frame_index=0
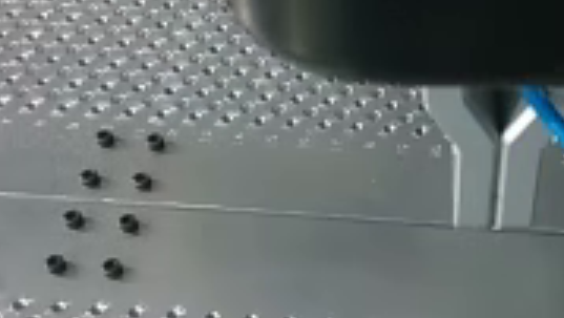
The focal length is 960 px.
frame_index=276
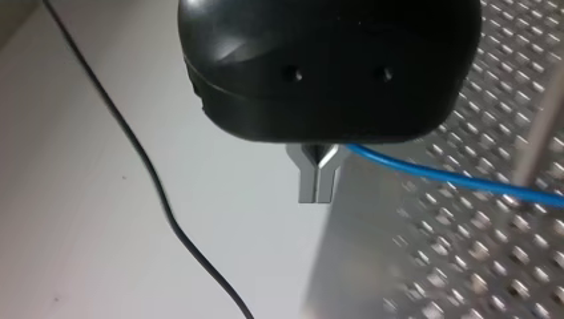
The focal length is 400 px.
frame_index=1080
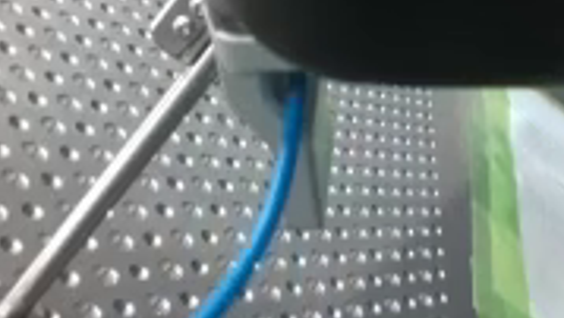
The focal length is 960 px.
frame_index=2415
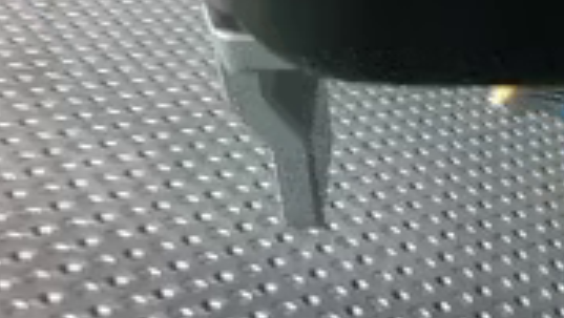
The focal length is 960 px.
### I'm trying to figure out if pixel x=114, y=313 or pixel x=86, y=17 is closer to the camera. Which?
pixel x=114, y=313

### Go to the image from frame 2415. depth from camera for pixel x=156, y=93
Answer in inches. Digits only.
22.1

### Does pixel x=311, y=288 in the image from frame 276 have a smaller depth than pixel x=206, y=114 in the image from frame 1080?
Yep.

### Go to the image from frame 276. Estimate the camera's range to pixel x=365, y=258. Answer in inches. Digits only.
9.8

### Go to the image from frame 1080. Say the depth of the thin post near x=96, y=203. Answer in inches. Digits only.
10.5

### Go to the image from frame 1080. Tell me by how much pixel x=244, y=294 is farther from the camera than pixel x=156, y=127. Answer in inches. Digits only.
4.6

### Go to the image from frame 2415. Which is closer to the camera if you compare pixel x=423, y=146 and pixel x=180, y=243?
pixel x=180, y=243

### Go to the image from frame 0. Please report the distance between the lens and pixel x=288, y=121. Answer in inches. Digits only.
23.4

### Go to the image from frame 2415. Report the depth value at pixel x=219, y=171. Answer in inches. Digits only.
19.9

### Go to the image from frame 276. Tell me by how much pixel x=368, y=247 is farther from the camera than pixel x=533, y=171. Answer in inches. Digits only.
1.3

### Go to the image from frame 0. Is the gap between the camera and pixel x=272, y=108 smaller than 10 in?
Nope.

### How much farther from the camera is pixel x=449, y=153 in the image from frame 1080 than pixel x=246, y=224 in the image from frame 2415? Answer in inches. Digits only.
5.4

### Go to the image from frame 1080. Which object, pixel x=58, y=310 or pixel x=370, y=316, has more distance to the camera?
pixel x=370, y=316

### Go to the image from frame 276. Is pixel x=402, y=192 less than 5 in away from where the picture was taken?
Nope.

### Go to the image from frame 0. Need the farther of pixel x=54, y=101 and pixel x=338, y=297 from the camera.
pixel x=54, y=101

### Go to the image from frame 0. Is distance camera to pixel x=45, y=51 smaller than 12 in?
Nope.

